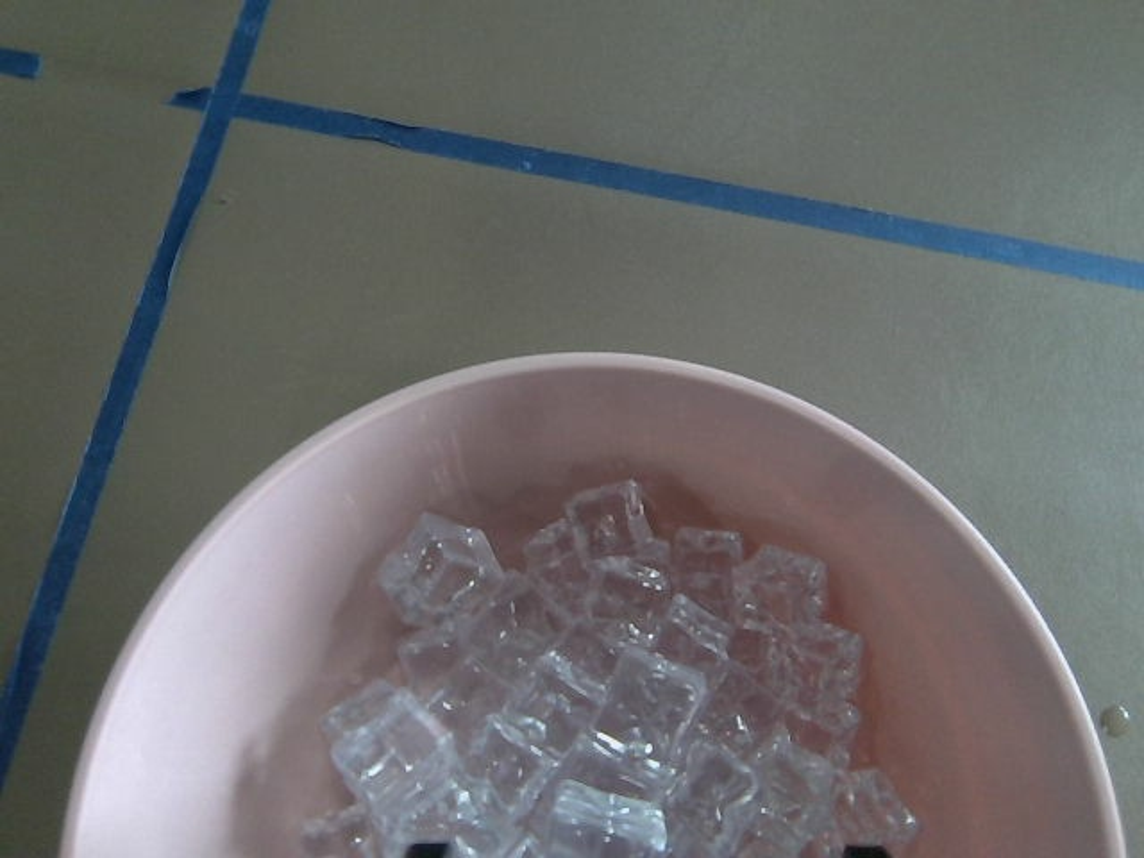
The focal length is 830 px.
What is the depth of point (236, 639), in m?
0.193
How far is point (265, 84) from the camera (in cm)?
30.0
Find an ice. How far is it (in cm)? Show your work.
Position in the image: (442, 572)
Edge pixels: (394, 598), (484, 536)
Size in the image = √((484 - 394)² + (598 - 536)²) = 109 px
Physical size ≈ 2.9 cm
Depth = focal length × physical size / size in the image = 830 × 2.9 / 109 = 22.1 cm
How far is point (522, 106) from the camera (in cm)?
29.7
